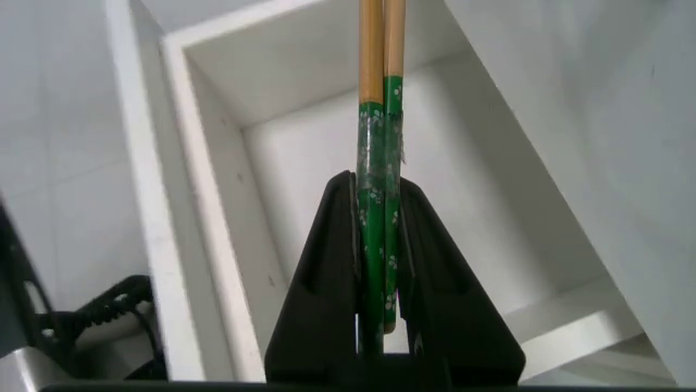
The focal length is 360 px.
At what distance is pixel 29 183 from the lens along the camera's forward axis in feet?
2.794

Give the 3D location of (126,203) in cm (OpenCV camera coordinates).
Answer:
(-50.8, 1.9, 81.0)

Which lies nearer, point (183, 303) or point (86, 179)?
point (183, 303)

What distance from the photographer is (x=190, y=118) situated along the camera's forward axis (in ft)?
0.921

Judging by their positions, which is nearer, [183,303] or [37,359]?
[183,303]

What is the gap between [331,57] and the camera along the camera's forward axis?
1.139 ft

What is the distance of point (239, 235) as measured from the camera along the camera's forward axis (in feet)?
0.899

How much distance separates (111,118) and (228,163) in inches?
30.00

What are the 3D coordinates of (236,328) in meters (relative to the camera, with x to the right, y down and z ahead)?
(-0.071, 0.086, 0.227)

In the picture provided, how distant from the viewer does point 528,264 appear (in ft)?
1.045

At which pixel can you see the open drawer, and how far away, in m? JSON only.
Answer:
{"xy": [196, 218], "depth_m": 0.245}

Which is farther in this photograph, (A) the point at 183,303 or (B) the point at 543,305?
(B) the point at 543,305

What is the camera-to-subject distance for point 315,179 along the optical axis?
1.250 ft

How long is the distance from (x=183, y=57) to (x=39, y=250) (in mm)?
799

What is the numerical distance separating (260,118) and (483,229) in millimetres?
262

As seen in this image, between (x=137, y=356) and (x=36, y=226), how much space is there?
0.554 meters

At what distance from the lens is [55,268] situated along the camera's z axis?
78.2cm

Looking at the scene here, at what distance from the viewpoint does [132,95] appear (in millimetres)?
236
